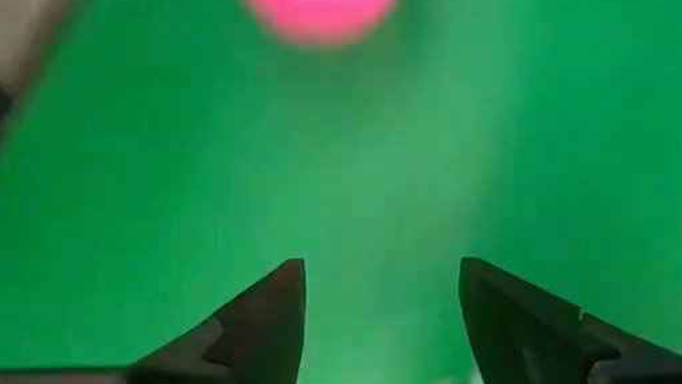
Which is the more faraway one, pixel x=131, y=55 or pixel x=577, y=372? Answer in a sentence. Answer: That would be pixel x=131, y=55.
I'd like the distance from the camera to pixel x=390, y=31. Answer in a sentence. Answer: I'd say 28.1 cm.
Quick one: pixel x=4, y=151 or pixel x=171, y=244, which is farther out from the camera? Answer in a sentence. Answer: Pixel x=4, y=151 is further away.
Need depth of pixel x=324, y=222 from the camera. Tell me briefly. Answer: About 25.4 cm.
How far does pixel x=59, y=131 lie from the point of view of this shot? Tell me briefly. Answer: Estimated at 30.6 cm.
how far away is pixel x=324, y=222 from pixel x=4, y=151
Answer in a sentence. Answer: It comes to 23.9 cm.
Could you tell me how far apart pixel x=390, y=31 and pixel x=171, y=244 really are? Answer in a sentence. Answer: My estimate is 19.2 cm.
